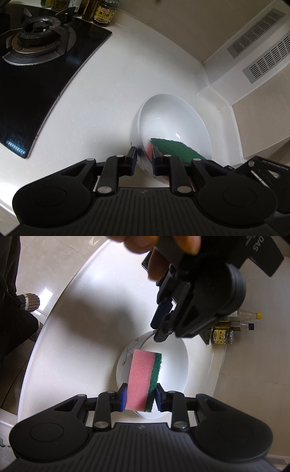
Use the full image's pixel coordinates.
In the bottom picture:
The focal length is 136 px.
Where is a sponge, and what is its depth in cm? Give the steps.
Position in the image: (143, 379)
Opposite edges: (137, 411), (148, 351)
Size in the image = √((148 - 137)² + (411 - 351)²) = 61 px
True size ≈ 6.1 cm
Distance from the camera = focal length · true size / size in the image = 136 · 6.1 / 61 = 13.6 cm
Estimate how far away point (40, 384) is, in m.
0.165
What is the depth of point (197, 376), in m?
0.493
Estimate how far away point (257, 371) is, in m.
0.426
